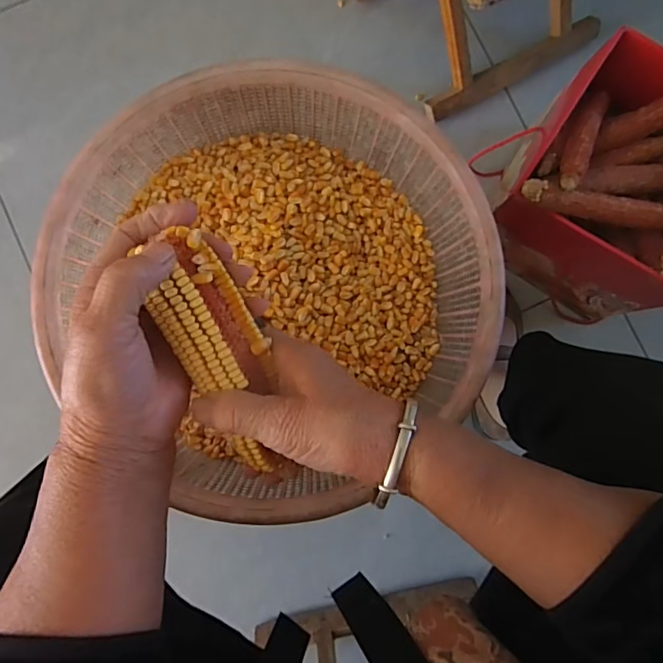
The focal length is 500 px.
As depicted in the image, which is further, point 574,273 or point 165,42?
point 165,42

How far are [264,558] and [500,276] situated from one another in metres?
0.562

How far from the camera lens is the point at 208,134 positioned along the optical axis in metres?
0.461

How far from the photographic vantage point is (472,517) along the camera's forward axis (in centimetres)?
25.7

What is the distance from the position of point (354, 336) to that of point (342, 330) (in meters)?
0.012

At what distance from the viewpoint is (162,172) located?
458 millimetres

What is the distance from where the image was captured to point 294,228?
456 millimetres

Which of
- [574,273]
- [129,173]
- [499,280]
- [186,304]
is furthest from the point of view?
[574,273]

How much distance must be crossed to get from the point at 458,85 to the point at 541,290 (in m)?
0.332

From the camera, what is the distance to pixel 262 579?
734 millimetres

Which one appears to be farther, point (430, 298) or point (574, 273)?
point (574, 273)

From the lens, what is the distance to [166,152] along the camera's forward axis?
1.485 feet

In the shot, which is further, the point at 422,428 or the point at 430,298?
the point at 430,298

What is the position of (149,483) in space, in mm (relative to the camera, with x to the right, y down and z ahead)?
(-100, 83, 281)

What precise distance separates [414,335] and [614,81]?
41.0 cm

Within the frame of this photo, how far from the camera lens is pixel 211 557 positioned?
0.733 m

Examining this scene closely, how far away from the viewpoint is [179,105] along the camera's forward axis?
416 millimetres

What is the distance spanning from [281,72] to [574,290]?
50.3 cm

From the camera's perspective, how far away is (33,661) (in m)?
0.243

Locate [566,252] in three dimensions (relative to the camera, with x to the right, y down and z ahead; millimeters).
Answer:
(296, -100, 618)

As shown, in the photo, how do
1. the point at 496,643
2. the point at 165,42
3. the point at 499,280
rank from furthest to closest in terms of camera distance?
1. the point at 165,42
2. the point at 499,280
3. the point at 496,643

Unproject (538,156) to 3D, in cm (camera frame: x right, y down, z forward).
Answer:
(22.4, -18.9, 52.8)

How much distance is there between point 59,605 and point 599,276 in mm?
614
